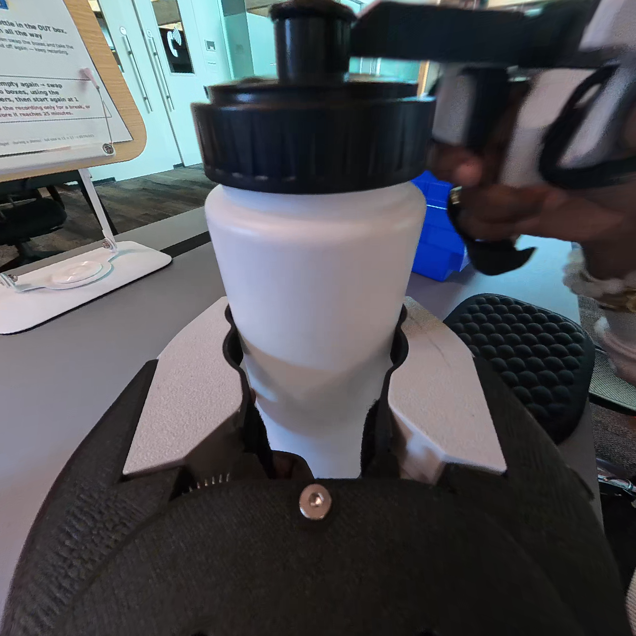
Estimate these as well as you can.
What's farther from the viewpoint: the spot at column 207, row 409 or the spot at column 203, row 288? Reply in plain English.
From the camera's viewpoint, the farther of the spot at column 207, row 409 and the spot at column 203, row 288 is the spot at column 203, row 288.

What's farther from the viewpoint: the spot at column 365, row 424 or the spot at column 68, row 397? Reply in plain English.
From the camera's viewpoint, the farther of the spot at column 365, row 424 and the spot at column 68, row 397 is the spot at column 68, row 397.

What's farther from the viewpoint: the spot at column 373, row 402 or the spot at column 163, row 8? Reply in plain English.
From the camera's viewpoint, the farther of the spot at column 373, row 402 and the spot at column 163, row 8 is the spot at column 163, row 8.

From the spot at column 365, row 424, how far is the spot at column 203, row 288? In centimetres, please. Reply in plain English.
Measured point to point, the spot at column 365, row 424 and the spot at column 203, row 288 are 33.5 cm apart.

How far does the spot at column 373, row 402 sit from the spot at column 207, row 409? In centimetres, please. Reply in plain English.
Measured point to point, the spot at column 207, row 409 and the spot at column 373, row 402 are 7.2 cm apart.

